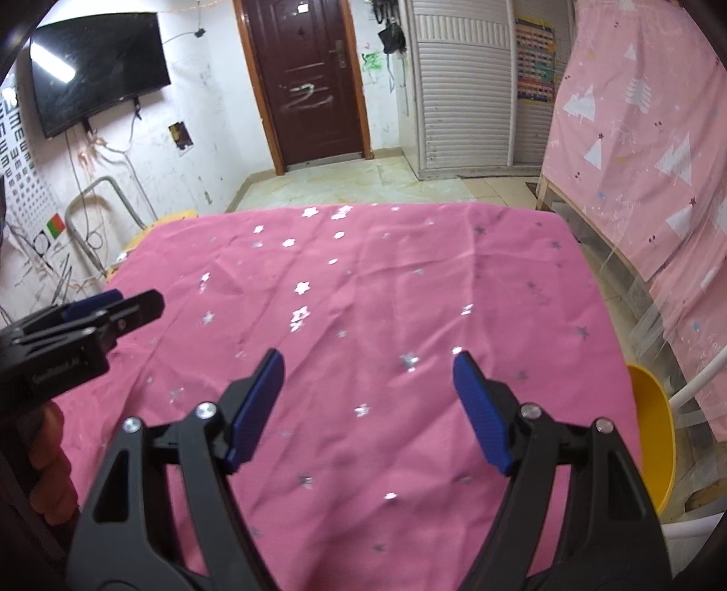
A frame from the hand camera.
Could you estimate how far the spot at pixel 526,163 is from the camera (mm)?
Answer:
Maybe 1869 mm.
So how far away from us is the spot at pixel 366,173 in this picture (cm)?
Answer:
213.3 cm.
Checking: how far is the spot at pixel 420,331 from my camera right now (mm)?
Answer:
179 mm.
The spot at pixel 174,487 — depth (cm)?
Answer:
Roughly 10.8 cm.
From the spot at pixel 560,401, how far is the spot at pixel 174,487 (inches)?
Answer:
approx 9.6 in
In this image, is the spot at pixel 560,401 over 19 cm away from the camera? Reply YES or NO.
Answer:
NO
